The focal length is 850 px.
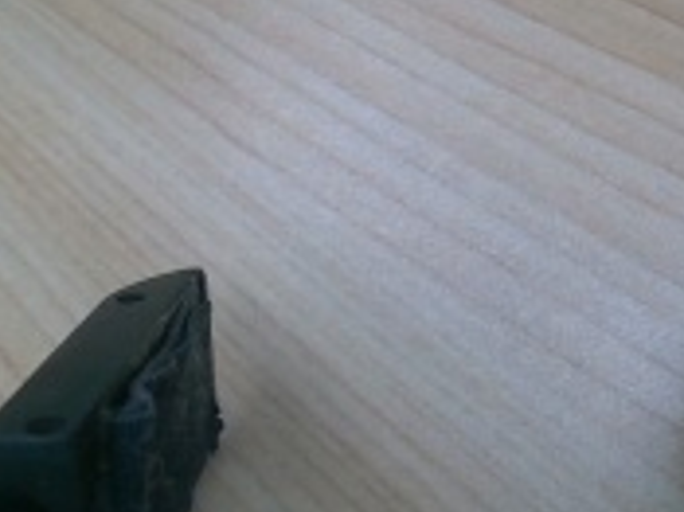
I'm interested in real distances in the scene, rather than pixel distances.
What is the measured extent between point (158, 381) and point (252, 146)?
0.194 ft

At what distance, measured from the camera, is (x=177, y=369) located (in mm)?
81

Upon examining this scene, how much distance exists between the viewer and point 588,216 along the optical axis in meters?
0.119

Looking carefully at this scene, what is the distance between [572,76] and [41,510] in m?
0.100

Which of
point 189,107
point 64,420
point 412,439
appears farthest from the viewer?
point 189,107

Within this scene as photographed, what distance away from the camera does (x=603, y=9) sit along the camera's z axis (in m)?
0.137

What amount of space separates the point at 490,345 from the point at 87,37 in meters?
0.081

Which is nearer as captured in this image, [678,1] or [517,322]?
[517,322]

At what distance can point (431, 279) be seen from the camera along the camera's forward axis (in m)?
0.117

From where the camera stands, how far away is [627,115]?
12.7 cm

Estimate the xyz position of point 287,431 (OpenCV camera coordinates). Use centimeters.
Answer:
(-0.7, 2.2, 10.8)

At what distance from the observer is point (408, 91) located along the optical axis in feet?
0.430

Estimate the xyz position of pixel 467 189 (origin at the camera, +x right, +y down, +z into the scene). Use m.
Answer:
(0.018, -0.010, 0.123)

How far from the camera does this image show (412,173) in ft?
0.409

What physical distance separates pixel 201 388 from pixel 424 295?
3.8 centimetres

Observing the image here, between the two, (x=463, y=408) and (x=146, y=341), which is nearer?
(x=146, y=341)

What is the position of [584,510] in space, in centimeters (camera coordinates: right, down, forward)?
(3.0, 3.1, 10.1)

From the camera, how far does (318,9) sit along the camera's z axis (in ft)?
0.458

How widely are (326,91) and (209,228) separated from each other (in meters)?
0.029

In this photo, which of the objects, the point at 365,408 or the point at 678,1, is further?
the point at 678,1

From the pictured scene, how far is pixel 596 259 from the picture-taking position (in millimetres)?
116

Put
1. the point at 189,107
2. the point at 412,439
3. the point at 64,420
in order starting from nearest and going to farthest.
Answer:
the point at 64,420
the point at 412,439
the point at 189,107
